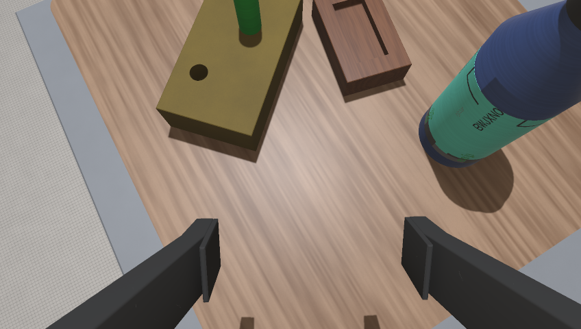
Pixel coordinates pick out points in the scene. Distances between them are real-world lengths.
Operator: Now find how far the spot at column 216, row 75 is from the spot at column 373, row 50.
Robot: approximately 139 mm
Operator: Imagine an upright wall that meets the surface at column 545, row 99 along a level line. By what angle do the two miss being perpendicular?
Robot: approximately 63 deg
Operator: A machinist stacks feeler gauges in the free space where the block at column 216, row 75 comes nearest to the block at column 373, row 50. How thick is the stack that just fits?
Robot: approximately 10 mm
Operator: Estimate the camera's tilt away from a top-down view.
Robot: approximately 16 deg
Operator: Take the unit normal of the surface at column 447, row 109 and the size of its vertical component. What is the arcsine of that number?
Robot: approximately 0 deg
